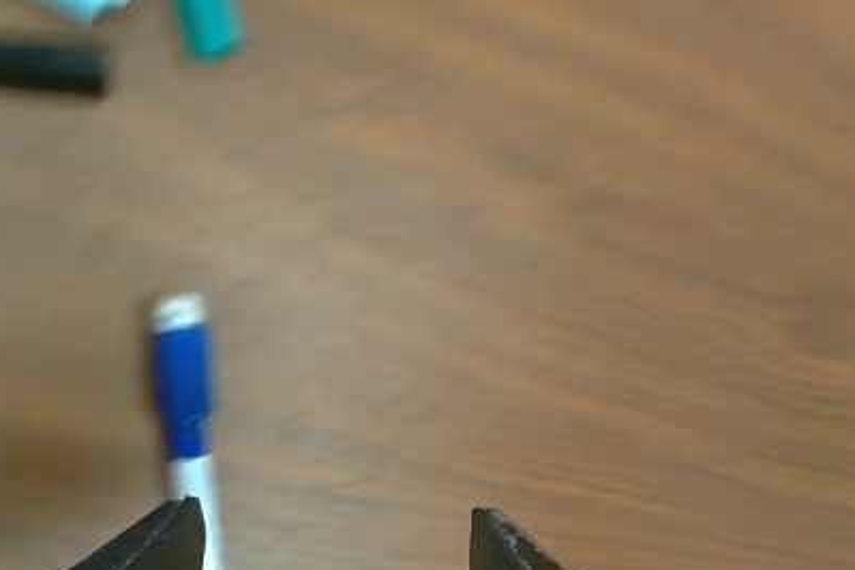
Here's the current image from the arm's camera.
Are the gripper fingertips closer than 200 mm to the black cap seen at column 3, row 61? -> Yes.
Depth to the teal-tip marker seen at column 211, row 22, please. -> 197 mm.
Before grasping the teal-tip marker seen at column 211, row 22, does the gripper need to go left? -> Yes.
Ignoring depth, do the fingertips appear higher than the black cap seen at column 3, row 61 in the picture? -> No.
